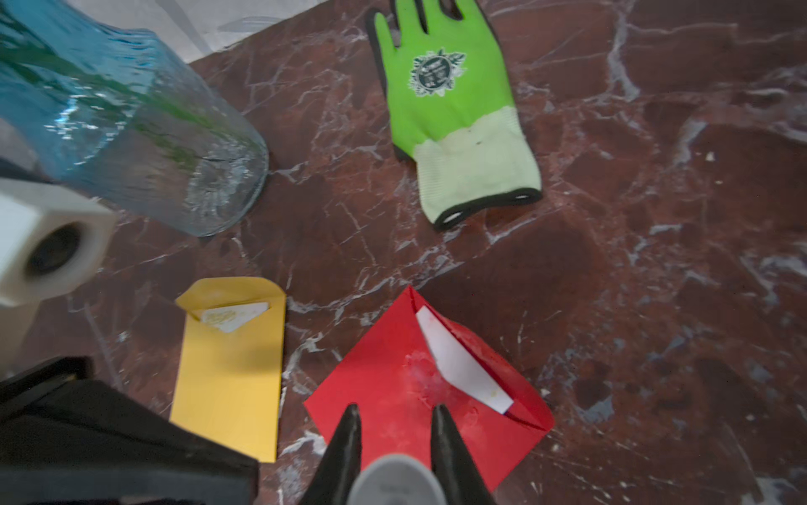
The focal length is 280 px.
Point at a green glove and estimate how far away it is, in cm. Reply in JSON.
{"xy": [444, 76], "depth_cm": 22.8}
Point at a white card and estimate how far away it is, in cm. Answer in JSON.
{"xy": [463, 372], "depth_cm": 17.2}
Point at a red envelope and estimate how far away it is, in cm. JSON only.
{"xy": [388, 377], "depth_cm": 18.5}
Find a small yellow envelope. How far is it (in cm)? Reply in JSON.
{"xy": [225, 407], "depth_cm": 22.2}
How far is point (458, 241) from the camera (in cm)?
20.1
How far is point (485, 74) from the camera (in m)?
0.22
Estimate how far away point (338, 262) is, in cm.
22.9
